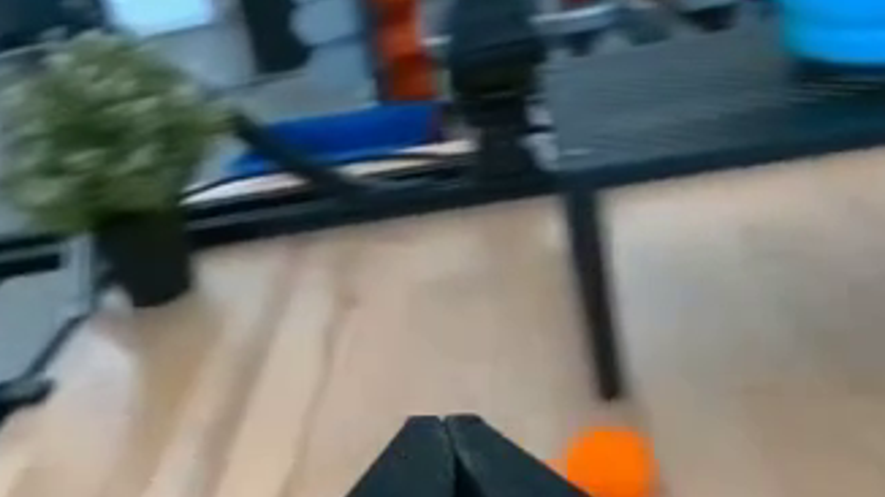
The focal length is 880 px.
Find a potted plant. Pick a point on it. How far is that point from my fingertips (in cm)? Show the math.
Where the fingertips would meet: pixel (438, 450), depth ≈ 10.9 cm
Potted plant: pixel (118, 123), depth ≈ 62.7 cm
Forward = object depth - fingertip depth = 62.7 - 10.9 = 51.8 cm
Right of the fingertips ≈ -17.9 cm
Down from the fingertips ≈ -14.6 cm
Total distance = √(forward² + right² + down²) = √(51.8² + (-17.9)² + (-14.6)²) = 56.7 cm
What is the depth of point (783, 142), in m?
0.40
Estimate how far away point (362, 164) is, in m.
0.93
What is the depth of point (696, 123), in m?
0.45
